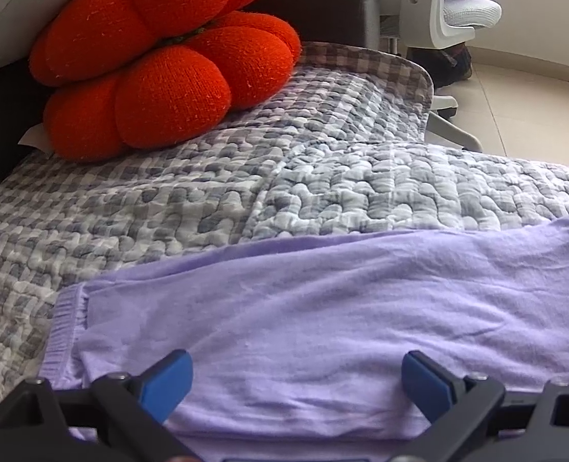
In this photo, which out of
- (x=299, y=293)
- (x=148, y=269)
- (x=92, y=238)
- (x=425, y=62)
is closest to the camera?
(x=299, y=293)

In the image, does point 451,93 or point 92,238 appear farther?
point 451,93

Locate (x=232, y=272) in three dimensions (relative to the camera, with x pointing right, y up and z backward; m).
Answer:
(-0.030, -0.024, -0.218)

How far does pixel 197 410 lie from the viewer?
0.513 ft

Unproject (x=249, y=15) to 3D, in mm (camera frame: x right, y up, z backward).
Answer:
(-53, 323, -503)

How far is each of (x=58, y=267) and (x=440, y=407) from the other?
309 mm

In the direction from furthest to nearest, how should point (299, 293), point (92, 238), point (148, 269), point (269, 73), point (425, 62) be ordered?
point (425, 62) → point (269, 73) → point (92, 238) → point (148, 269) → point (299, 293)

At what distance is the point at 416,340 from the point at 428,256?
0.172 feet

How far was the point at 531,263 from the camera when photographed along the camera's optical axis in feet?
0.627

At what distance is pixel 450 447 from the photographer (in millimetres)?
63

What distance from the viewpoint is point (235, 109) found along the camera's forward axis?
0.449 metres

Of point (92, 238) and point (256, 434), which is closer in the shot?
point (256, 434)

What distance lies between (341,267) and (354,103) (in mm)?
344

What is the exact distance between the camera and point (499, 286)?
0.185m

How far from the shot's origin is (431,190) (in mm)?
259

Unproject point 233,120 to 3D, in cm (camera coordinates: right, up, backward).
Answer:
(-6.2, 13.6, -45.6)

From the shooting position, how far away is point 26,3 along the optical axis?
0.304 m

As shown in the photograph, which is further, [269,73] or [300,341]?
[269,73]

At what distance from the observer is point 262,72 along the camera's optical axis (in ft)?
1.382

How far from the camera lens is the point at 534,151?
1071 mm

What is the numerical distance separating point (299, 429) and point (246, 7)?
648mm

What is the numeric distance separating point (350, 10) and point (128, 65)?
1.172 ft

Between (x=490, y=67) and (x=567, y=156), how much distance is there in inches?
36.38
